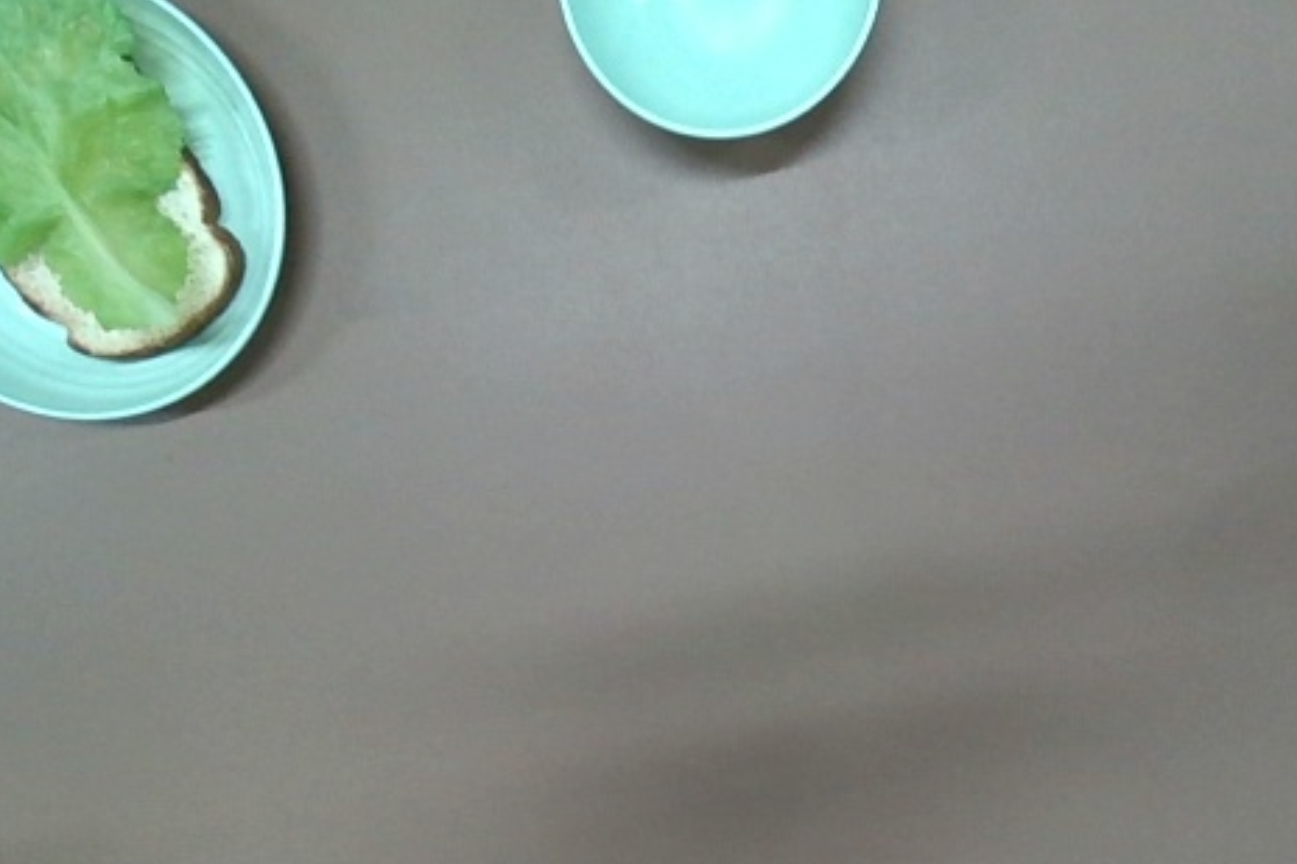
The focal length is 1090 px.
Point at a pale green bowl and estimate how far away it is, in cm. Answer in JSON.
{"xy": [716, 12], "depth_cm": 48.2}
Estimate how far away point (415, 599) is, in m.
0.54
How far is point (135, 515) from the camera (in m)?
0.53
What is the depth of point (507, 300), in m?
0.51
